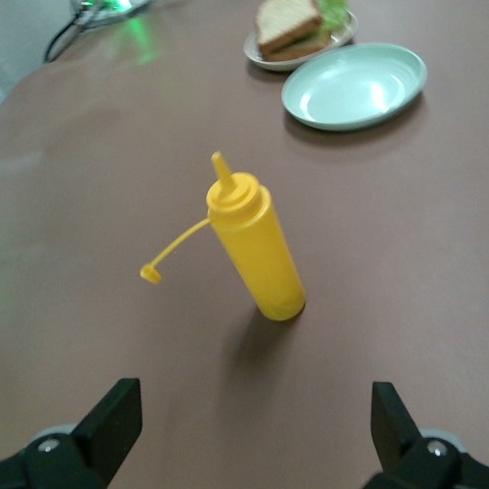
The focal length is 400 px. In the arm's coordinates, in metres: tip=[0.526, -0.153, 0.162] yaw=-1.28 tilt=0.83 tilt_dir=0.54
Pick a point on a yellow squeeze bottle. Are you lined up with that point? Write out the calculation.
Yellow squeeze bottle: at (243, 219)
Where the gripper would land, going straight down: (329, 461)
Gap right in the image: about -0.022 m
Gap up in the image: about 0.121 m
Image right, in the arm's axes = (cos(yaw), sin(yaw)) = (cos(-1.28), sin(-1.28)) = (0.287, -0.958)
Image up, in the arm's axes = (-sin(yaw), cos(yaw)) = (0.958, 0.287)
Move = gap right * image right + gap up * image up = -0.022 * (0.287, -0.958) + 0.121 * (0.958, 0.287) = (0.110, 0.056) m
Target = tip + move = (0.526, -0.153) + (0.110, 0.056) = (0.636, -0.097) m
Distance to move = sqrt(0.110^2 + 0.056^2) = 0.123 m
Lined up (within 0.02 m)? 0.123 >= 0.02, so no
